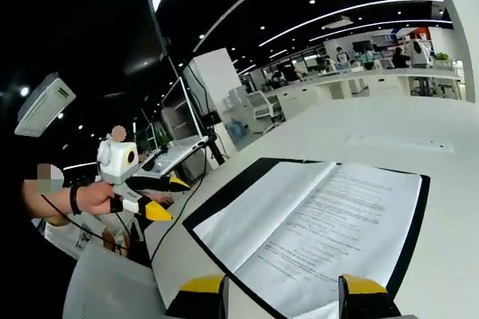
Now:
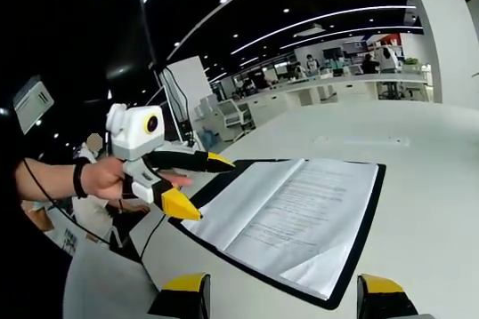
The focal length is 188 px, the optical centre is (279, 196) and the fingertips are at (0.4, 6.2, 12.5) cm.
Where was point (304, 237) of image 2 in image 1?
[328, 270]
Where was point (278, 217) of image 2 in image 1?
[300, 238]
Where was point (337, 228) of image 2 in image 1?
[371, 260]
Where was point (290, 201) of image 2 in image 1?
[316, 218]
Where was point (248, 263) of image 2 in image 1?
[261, 295]
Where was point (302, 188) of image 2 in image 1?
[331, 202]
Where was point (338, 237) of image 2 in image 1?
[371, 272]
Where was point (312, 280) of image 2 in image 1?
out of view
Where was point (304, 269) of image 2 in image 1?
[325, 314]
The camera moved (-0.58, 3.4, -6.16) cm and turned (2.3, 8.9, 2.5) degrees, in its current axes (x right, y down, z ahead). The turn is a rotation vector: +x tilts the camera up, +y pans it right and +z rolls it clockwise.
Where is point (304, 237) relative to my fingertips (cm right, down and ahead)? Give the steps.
Match in image 1: (328, 270)
Lens distortion: too large to triangulate
Estimated depth ≈ 27.1 cm
Right of the camera ≈ 3.6 cm
Down from the camera ≈ 6.1 cm
Offset = (right, down, depth) − fingertips = (3.6, 6.1, 27.1) − (0.4, 6.2, 12.5) = (3.2, -0.1, 14.6) cm
Between the fingers? no
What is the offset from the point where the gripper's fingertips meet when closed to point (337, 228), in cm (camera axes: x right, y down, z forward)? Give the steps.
Match in image 1: (371, 260)
Lens distortion: too large to triangulate
Estimated depth ≈ 26.3 cm
Right of the camera ≈ 8.5 cm
Down from the camera ≈ 4.7 cm
Offset = (right, down, depth) − fingertips = (8.5, 4.7, 26.3) − (0.4, 6.2, 12.5) = (8.1, -1.5, 13.8) cm
Between the fingers? no
